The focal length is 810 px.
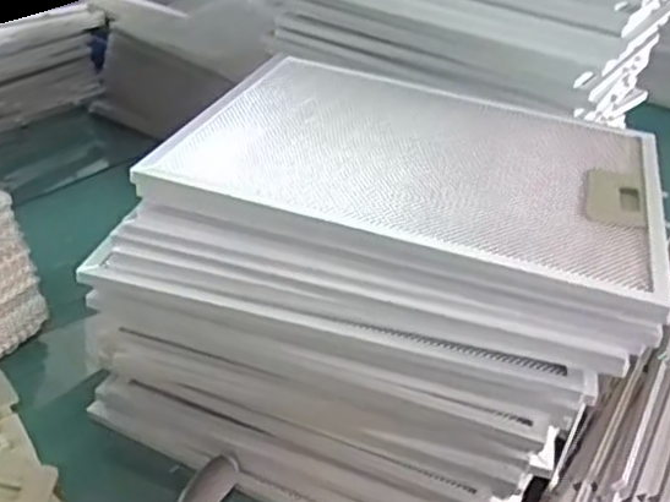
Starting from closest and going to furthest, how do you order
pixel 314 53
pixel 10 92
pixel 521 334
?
pixel 521 334, pixel 314 53, pixel 10 92

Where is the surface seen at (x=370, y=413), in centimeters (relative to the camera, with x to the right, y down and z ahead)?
(2.7, 12.2, 61.2)

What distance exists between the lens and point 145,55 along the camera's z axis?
1177mm

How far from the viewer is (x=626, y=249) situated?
51.5 cm

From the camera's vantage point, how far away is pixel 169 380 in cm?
67.4

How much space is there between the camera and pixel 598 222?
54.8cm

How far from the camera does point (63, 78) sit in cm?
124.5

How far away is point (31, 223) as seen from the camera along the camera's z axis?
4.303 feet

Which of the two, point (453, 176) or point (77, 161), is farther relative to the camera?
point (77, 161)

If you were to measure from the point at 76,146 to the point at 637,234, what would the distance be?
3.227 feet

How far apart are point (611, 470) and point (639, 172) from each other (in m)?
0.46

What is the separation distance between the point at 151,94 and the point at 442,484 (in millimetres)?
797

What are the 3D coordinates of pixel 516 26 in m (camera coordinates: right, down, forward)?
(0.164, -0.203, 0.736)

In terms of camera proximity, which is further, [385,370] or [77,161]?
[77,161]

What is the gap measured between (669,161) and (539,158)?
0.92 metres

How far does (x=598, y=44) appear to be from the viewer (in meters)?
0.70

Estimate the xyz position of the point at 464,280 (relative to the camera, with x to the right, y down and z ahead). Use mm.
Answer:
(79, 18, 493)

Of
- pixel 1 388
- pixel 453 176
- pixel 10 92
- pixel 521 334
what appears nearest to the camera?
pixel 521 334

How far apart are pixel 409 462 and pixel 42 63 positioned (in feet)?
2.90

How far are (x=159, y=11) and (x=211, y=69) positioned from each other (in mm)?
260

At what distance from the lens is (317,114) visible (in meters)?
0.65

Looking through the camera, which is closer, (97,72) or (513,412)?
(513,412)

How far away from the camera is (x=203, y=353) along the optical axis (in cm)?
64.0
